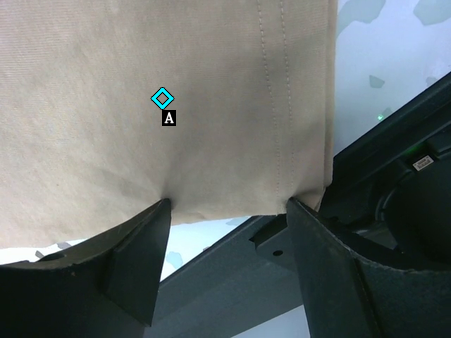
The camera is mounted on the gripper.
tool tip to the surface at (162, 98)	67 millimetres.
